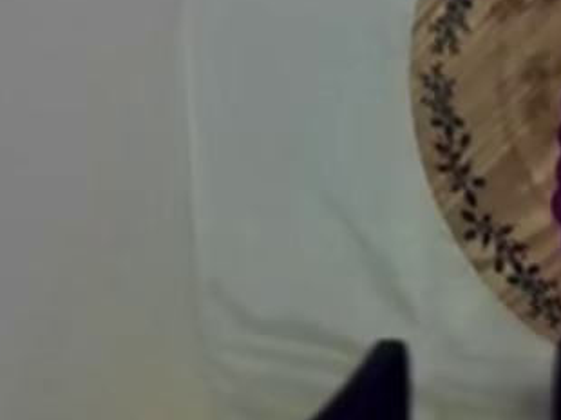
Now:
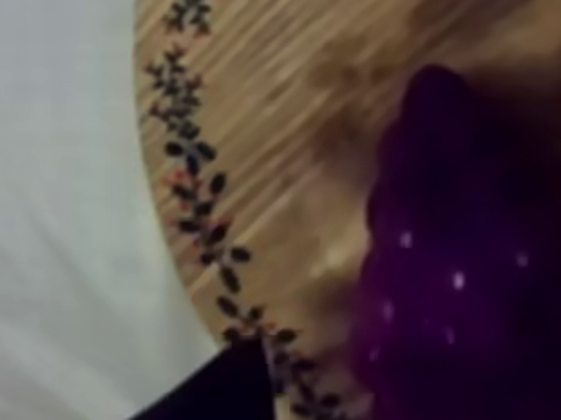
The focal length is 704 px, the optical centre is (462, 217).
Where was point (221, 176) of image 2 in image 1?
[467, 136]
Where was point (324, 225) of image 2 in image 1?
[530, 160]
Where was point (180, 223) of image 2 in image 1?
[438, 167]
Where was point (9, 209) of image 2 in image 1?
[296, 183]
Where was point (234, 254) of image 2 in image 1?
[474, 182]
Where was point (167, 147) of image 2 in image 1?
[432, 121]
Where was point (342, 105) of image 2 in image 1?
[540, 91]
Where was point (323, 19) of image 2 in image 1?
[526, 43]
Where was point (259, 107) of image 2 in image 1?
[491, 94]
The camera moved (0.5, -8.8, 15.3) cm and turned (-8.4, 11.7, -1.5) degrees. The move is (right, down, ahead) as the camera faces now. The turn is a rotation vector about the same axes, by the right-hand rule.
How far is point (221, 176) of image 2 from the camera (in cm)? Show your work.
Same point in image 1: (467, 136)
Lens distortion: too large to triangulate
Estimated depth ≈ 21.6 cm
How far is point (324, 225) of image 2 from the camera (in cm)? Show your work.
Same point in image 1: (530, 160)
Lens distortion: small
Corrected for the turn = (530, 160) rotated by (8.4, -11.7, 1.5) degrees = (388, 54)
Shift in y = 54 - 225 = -171 px
Pixels from centre = 54 - 217 = -163 px
Depth = (focal length · move down - pixels from centre · move ahead) / shift = (704 · (-8.8) - (-163) · 15.3) / (-171) = (-6195.2 - (-2493.9)) / (-171) = -3701.3 / (-171) = 21.6 cm
